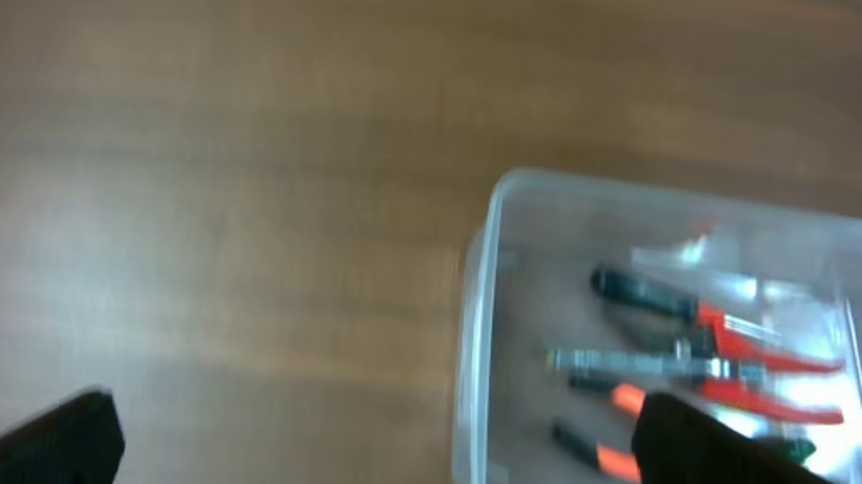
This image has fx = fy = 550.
Figure out whether the container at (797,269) lies left or right of the hand.
Answer: right
The container — depth?
Answer: 388 millimetres
